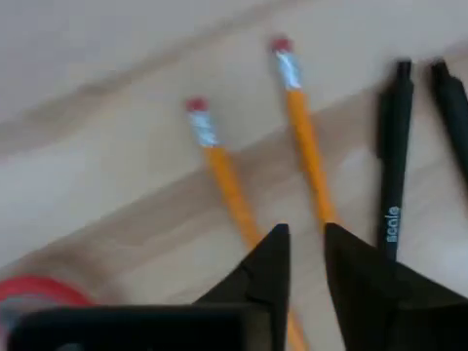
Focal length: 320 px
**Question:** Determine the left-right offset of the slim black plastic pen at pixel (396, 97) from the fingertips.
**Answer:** right by 1.6 in

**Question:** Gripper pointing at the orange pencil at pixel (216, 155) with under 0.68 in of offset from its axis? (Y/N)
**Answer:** N

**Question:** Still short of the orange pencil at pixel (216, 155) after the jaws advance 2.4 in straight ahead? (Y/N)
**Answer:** N

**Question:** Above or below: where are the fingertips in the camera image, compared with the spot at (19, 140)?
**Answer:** below

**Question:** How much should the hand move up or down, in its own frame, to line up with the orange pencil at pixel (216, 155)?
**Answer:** up by 0.8 in

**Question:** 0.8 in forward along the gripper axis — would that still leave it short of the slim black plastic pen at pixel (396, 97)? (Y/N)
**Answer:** Y

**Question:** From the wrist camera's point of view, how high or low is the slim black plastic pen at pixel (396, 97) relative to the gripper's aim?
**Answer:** up by 1.7 in

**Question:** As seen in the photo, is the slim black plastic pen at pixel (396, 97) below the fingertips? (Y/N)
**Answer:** N

